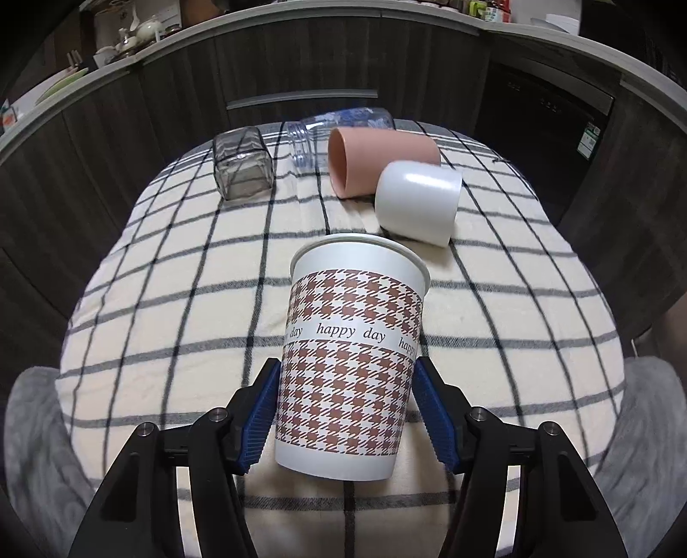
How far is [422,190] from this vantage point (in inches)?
7.02

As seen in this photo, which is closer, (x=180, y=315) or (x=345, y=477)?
(x=345, y=477)

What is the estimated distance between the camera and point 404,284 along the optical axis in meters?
0.104

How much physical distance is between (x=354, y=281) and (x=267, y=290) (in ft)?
0.373

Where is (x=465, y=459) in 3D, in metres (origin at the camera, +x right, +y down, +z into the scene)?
(0.034, 0.046, 0.058)

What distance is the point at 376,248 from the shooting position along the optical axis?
0.103 metres

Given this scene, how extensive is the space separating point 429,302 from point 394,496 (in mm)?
134

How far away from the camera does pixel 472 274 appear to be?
204mm

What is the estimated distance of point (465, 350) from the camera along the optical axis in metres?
0.166

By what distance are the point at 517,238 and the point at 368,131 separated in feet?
0.612

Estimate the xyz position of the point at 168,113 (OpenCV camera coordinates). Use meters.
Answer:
(-0.752, -0.772, 0.723)

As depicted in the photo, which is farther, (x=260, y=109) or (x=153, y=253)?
(x=260, y=109)

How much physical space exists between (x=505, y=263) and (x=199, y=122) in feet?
3.893

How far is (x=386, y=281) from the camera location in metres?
0.100

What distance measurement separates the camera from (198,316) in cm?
18.0

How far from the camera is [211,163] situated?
324 mm

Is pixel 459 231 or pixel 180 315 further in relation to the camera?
pixel 459 231

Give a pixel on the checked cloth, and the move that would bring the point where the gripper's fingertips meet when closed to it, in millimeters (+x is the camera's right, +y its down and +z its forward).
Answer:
(172, 301), offset (-147, -32, 58)
